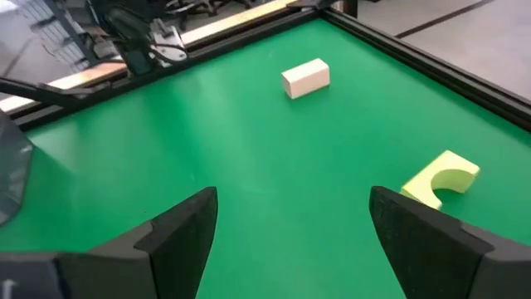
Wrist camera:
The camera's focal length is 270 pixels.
If both were the same real size, which would look bigger in the photo: the small pink block @ (307, 78) or the yellow block @ (450, 173)?
the yellow block
Comparing closeness to the camera, which of these claims is accurate: the small pink block @ (307, 78) is nearer or the yellow block @ (450, 173) is nearer?
the yellow block is nearer
To move the view from the small pink block @ (307, 78) over to the yellow block @ (450, 173), should the frame pan left or right?
right
If the image gets a direction arrow showing which way the gripper must move to reach the small pink block @ (307, 78), does it point left or right?
right
Picture a shutter sliding down over the image from the top. Which gets covered first: the small pink block @ (307, 78) or the yellow block @ (450, 173)?
the small pink block
Reading the picture as a north-up map, is the yellow block @ (450, 173) further south than the small pink block @ (307, 78)?
yes
